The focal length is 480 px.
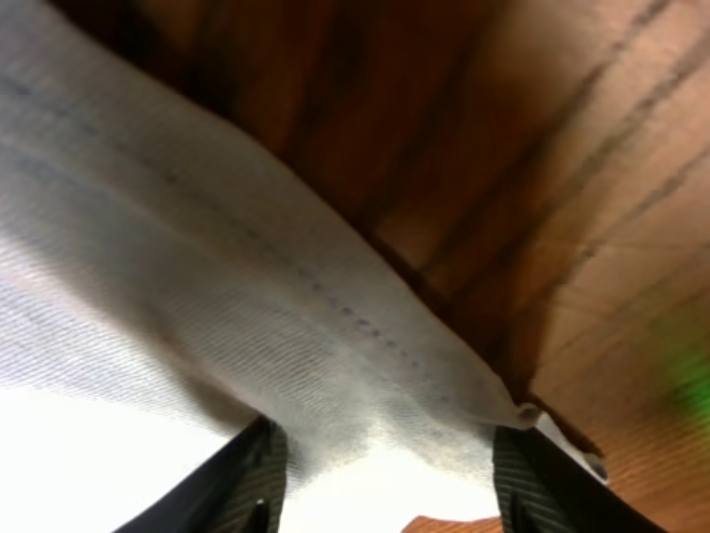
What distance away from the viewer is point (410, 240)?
64 millimetres

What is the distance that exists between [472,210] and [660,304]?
0.035m

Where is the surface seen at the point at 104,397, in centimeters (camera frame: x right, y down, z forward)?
(-4.3, 2.3, 8.6)

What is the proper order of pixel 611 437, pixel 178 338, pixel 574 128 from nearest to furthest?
pixel 574 128
pixel 178 338
pixel 611 437

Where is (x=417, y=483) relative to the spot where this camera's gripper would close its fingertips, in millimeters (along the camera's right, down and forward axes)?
(8, 17, 18)

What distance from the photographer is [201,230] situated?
0.202ft

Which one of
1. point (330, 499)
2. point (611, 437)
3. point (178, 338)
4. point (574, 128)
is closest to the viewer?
point (574, 128)

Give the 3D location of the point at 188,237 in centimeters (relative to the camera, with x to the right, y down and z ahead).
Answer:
(-2.1, -0.4, 6.2)

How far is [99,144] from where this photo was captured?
0.181ft

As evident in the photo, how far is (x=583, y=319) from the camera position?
7.2 centimetres

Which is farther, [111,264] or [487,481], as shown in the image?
[487,481]

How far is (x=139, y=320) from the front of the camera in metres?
0.073

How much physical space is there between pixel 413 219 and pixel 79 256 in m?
0.043

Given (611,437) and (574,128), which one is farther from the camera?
(611,437)

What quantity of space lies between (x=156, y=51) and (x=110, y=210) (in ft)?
0.068

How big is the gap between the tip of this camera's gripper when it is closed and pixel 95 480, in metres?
0.068

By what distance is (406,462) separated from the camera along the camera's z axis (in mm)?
105

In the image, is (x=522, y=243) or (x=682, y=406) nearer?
(x=522, y=243)

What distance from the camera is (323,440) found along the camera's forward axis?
97 mm

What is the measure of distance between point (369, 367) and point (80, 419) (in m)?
0.055

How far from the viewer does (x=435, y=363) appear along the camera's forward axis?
0.079 m

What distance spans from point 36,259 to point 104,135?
0.022 metres

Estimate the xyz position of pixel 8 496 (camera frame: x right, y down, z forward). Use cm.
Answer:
(-8.0, 5.3, 11.7)

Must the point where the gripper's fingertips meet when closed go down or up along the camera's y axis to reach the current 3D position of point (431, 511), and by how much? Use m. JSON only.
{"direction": "down", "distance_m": 0.030}

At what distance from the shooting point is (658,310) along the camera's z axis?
2.75 inches

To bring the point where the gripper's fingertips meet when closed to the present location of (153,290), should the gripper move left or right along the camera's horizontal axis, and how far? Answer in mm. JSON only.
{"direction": "left", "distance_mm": 35}
